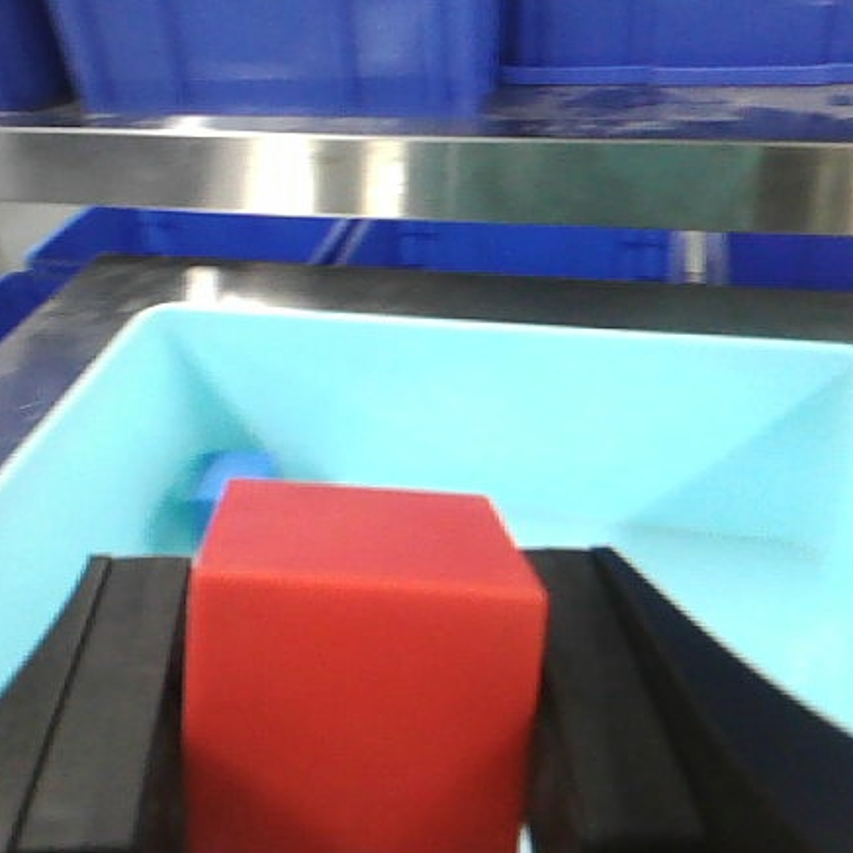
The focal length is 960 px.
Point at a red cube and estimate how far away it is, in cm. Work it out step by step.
Position in the image: (366, 634)
Edges: (186, 666), (539, 678)
Size in pixels = sqrt((539 - 186)**2 + (678 - 666)**2) = 353 px
True size ~ 3.3 cm
Distance = focal length * true size / size in pixels = 960 * 3.3 / 353 = 9.0 cm
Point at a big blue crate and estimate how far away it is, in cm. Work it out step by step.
Position in the image: (317, 14)
Edges: (55, 15), (497, 15)
Size in pixels = 497 - 55 = 442 px
True size ~ 32.9 cm
Distance = focal length * true size / size in pixels = 960 * 32.9 / 442 = 71.5 cm
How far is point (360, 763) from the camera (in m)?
0.095
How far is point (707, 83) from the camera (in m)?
0.724
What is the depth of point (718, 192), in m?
0.595
